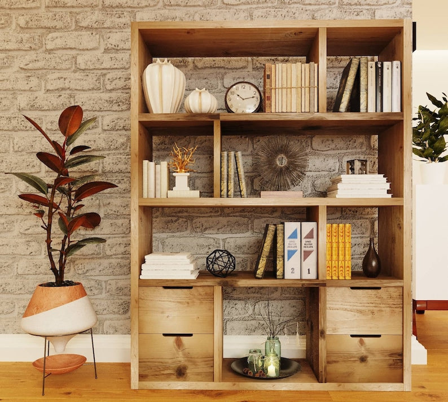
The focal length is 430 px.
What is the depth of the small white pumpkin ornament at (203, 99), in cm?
197.4
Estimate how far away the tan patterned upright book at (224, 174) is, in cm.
196.4
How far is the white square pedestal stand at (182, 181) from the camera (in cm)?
199.5
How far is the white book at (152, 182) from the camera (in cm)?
197.9
